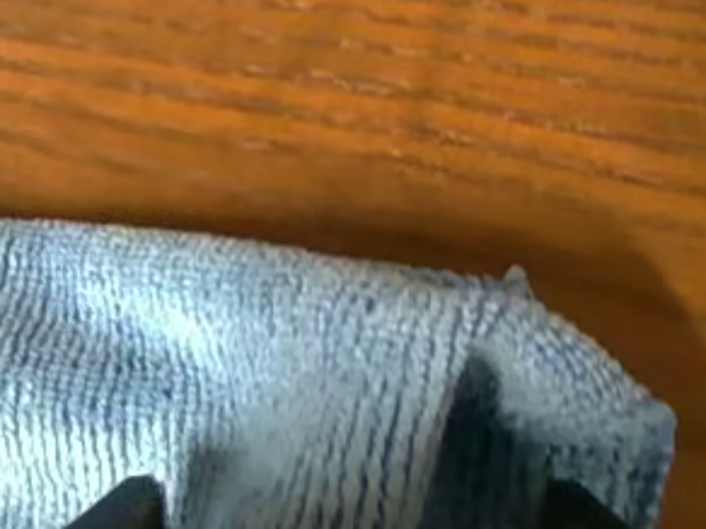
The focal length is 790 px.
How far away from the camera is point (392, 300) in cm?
9.0

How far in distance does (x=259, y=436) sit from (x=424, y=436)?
0.064 feet

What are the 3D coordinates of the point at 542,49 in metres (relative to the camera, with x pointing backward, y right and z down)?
(-0.126, 0.031, -0.035)

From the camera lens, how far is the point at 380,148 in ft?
0.415

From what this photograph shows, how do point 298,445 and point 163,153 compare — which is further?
point 163,153

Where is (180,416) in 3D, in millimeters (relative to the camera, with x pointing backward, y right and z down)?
(-98, -22, 19)

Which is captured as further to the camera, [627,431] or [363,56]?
[363,56]

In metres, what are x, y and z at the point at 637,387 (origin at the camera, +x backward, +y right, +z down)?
(-0.090, 0.032, 0.014)

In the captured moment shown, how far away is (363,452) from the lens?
0.280 feet

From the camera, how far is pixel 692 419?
0.107 meters

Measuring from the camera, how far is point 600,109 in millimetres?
121

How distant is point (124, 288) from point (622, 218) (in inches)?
2.84

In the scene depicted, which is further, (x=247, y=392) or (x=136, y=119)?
(x=136, y=119)

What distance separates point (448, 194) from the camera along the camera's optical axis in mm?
122

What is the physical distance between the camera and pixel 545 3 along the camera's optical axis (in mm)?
128

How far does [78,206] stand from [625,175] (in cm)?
9.0

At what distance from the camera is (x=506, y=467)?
95 millimetres

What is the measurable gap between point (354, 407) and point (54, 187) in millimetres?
78

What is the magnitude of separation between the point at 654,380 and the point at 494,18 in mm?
63

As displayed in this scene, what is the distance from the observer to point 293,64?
134mm

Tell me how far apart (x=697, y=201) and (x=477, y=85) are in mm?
38
